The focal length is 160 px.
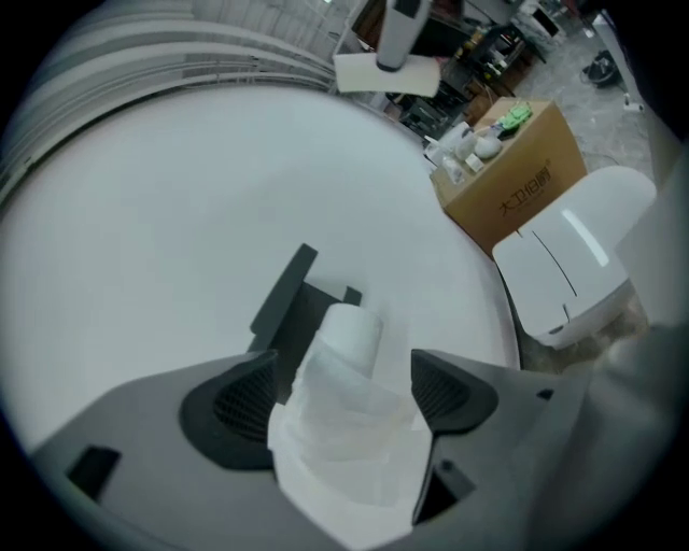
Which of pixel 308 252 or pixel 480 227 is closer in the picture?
pixel 308 252

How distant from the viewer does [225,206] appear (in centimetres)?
23.0

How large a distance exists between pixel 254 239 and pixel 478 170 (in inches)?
35.99

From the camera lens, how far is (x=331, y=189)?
1.231 ft

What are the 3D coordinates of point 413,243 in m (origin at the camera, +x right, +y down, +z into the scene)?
(0.193, -0.084, 0.428)

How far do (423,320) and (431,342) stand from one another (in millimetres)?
50

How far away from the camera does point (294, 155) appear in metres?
0.387

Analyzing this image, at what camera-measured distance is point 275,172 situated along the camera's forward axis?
0.319m

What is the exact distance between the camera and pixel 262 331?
0.350ft

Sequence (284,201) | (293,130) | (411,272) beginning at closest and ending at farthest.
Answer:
(284,201) < (411,272) < (293,130)

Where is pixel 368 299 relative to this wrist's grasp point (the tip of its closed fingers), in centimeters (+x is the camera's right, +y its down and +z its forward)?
(3.3, -0.8, 16.7)

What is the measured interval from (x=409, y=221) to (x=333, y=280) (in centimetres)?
36.2

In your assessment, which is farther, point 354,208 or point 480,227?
point 480,227

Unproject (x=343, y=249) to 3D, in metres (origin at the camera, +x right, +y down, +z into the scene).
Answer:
(-0.002, -0.047, 0.304)

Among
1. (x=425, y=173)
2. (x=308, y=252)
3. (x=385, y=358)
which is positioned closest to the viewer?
(x=308, y=252)

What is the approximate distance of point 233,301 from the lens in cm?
18.0

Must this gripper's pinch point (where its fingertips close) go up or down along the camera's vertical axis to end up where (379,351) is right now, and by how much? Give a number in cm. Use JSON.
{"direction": "down", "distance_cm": 7.2}

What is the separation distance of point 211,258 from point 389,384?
1.070ft

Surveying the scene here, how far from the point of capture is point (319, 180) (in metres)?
0.374

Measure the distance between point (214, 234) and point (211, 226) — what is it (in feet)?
0.056

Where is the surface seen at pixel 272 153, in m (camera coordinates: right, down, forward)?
(-0.192, -0.322, 0.352)

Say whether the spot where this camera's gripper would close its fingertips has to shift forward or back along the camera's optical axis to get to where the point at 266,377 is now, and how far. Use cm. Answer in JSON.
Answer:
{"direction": "back", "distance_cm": 4.6}

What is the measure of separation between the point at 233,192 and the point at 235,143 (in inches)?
8.80

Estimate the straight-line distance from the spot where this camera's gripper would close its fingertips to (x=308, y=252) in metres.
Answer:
0.099

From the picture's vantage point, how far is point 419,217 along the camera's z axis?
0.533 m

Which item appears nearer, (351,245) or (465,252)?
(351,245)

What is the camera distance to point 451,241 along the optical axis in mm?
579
